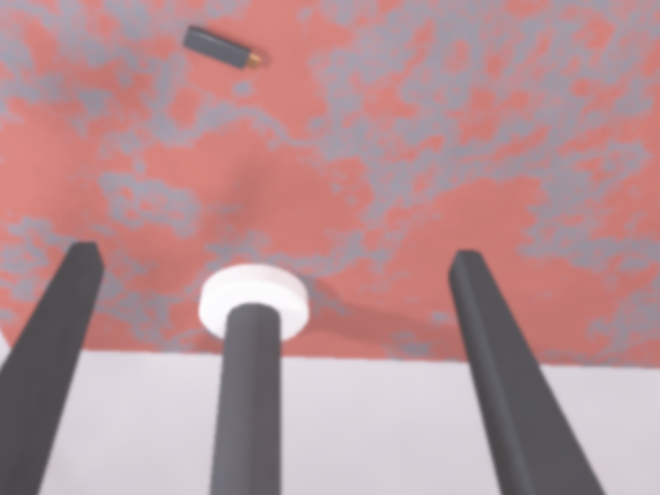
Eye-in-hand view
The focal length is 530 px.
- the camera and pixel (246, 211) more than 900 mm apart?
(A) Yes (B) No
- (B) No
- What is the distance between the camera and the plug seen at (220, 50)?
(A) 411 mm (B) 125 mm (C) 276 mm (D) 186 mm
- (C) 276 mm
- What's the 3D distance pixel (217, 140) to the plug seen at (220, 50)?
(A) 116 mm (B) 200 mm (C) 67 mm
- (C) 67 mm
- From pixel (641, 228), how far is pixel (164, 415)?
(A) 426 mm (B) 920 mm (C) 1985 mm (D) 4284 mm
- (C) 1985 mm
